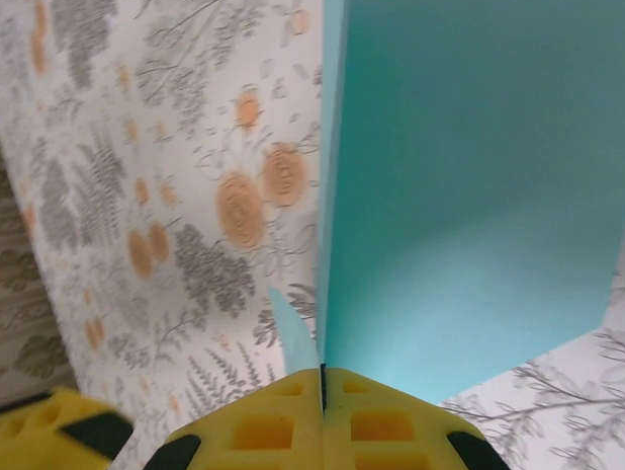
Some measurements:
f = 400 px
In the real scene, pixel 500,38 and pixel 80,38 are separated by 0.32 meters, point to point.
Between pixel 80,38 and the paper at 467,197, the nearer to the camera turns out to be the paper at 467,197.
The distance from the camera to pixel 372,171 is 0.14 meters.
When pixel 356,282 and pixel 485,254 are compared by camera distance, the farther is pixel 356,282.
Pixel 87,215 lies at roughly 0.38 meters from the camera.
From where the picture was taken, pixel 537,265 is about 0.11 meters away.
Looking through the camera, pixel 500,38 is about 0.11 meters away.
